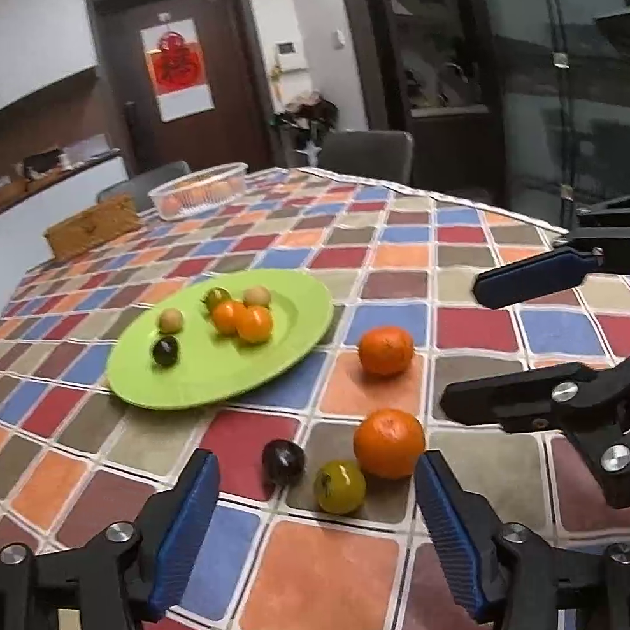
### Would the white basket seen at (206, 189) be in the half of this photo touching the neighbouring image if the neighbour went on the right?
No.

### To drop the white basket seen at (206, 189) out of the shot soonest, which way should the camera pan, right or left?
Right.

